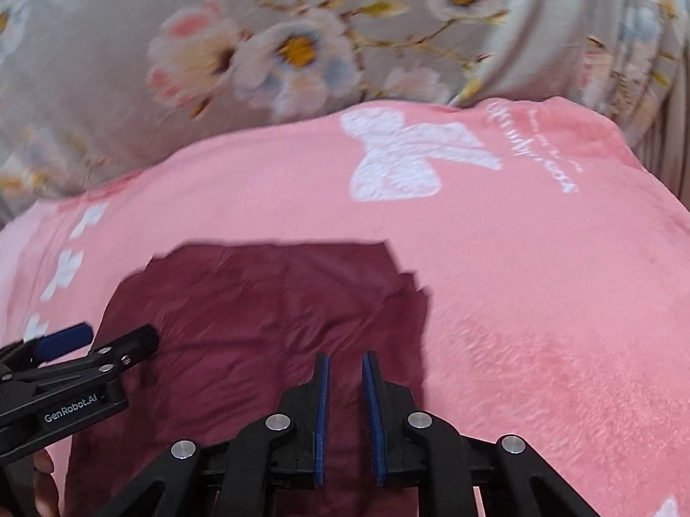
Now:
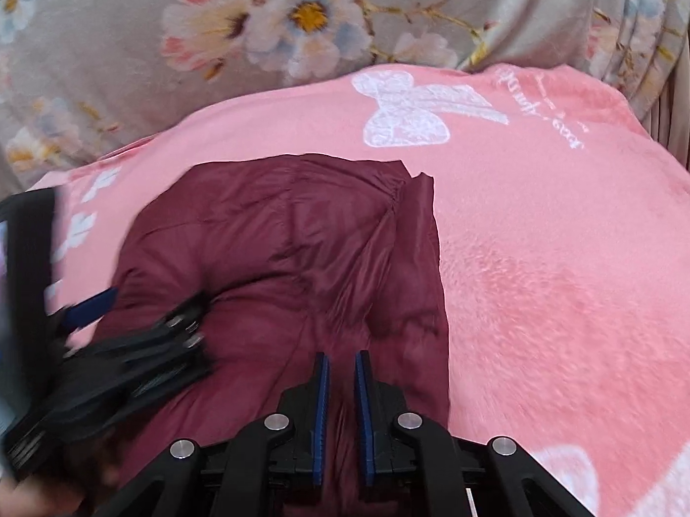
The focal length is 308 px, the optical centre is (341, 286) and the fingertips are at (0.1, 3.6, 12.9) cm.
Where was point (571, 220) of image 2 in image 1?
[561, 279]
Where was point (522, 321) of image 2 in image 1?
[505, 400]
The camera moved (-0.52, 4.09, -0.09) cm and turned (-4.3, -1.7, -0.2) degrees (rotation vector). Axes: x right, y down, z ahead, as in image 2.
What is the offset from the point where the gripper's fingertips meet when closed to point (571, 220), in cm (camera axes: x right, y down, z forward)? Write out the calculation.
In image 1: (561, 279)
Lens distortion: too large to triangulate
Estimated depth: about 22.3 cm
Right of the camera: about 21.6 cm
Down from the camera: about -6.2 cm
Offset = (right, down, depth) - fingertips = (21.6, -6.2, 22.3) - (0.1, 3.6, 12.9) = (21.5, -9.8, 9.4) cm
If I closed now, would that point be between the fingertips? no
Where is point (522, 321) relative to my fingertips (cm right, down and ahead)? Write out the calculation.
In image 1: (505, 400)
Lens distortion: too large to triangulate
Estimated depth: about 17.8 cm
Right of the camera: about 12.0 cm
Down from the camera: about 2.3 cm
Offset = (right, down, depth) - fingertips = (12.0, 2.3, 17.8) - (0.1, 3.6, 12.9) = (11.9, -1.3, 4.9) cm
If I closed now, would that point be between the fingertips? no
